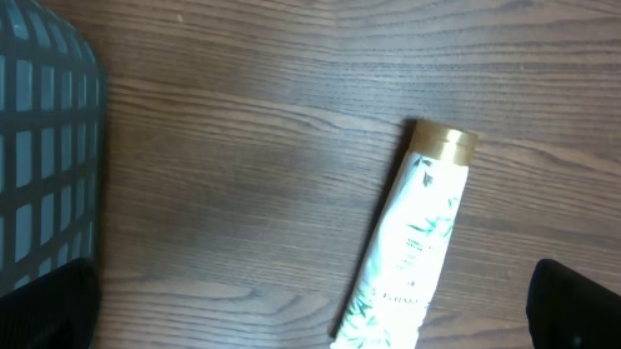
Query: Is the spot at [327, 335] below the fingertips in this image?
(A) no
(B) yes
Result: B
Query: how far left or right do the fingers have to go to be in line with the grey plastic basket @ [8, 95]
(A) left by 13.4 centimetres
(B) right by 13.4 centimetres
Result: A
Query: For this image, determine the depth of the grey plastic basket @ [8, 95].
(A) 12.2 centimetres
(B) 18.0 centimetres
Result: B
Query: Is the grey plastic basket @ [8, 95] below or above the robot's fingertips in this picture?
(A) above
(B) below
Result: A
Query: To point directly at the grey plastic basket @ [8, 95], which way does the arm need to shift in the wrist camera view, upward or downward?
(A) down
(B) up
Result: B
